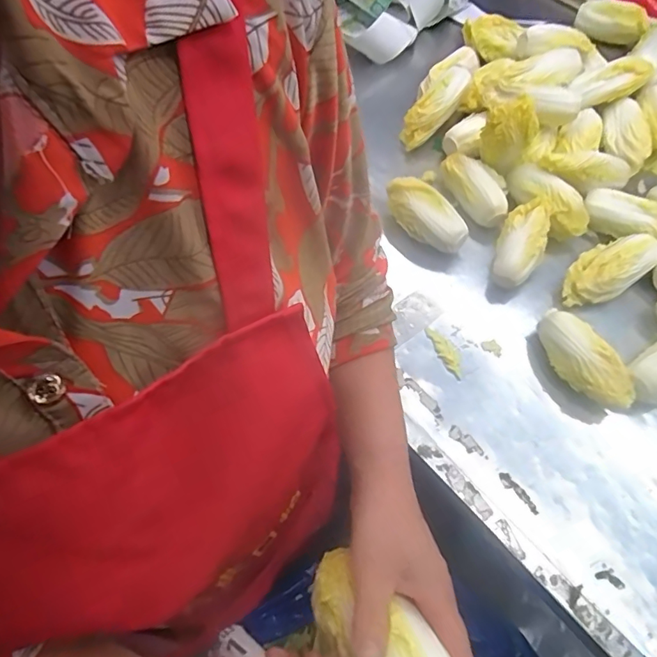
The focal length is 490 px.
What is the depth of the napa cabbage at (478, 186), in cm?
62.4
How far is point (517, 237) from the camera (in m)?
0.553
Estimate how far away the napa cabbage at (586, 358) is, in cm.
51.3
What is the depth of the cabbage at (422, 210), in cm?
60.5
